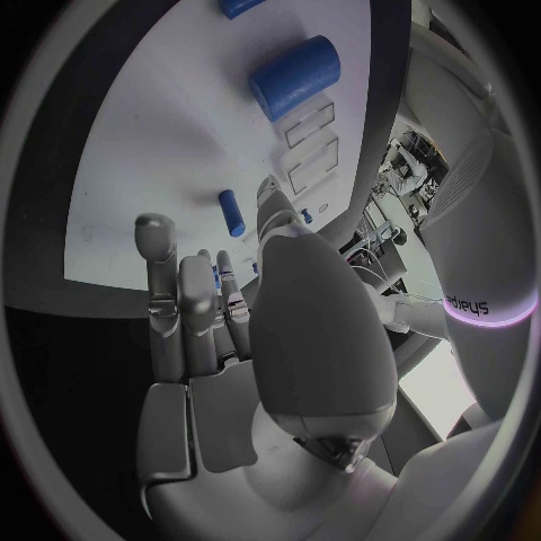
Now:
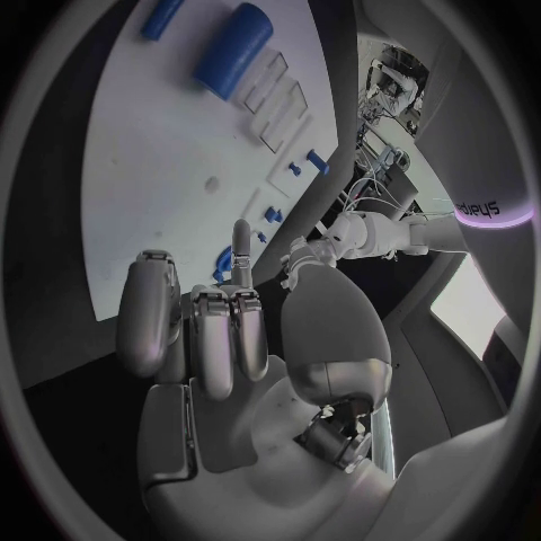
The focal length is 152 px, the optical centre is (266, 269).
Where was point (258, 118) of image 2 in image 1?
[292, 155]
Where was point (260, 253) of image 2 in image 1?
[248, 281]
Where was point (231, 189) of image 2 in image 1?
[242, 211]
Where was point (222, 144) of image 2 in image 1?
[250, 163]
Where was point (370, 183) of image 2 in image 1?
[363, 250]
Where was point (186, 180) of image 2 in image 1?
[203, 181]
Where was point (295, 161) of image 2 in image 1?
[309, 209]
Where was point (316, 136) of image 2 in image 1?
[333, 193]
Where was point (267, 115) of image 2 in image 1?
[301, 155]
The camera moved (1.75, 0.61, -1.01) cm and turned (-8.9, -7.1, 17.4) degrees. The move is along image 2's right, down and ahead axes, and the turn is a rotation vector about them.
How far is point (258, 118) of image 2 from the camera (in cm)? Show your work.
In image 1: (292, 155)
Lens distortion: too large to triangulate
Estimated depth ≈ 12.7 cm
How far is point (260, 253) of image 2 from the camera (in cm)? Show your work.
In image 1: (248, 281)
Lens distortion: small
With the camera's turn undone = (248, 281) rotated by (8.9, 7.1, -17.4) degrees = (268, 260)
Shift in x = 268 − 260 = 8 px, too small to triangulate
Estimated depth ≈ 42.3 cm
